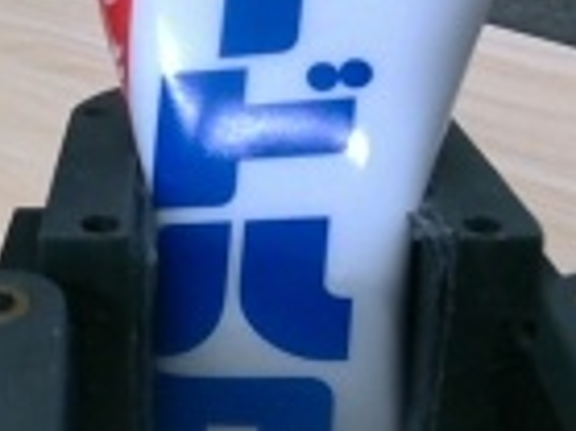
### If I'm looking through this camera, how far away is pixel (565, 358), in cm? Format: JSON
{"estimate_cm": 7.1}

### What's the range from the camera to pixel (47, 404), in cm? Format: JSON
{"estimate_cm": 5.8}

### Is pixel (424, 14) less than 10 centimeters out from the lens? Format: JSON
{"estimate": true}

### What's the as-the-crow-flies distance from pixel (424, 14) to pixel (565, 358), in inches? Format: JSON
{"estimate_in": 1.2}

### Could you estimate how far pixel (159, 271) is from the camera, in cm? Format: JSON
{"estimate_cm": 8.3}

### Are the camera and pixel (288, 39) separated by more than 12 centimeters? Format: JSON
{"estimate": false}

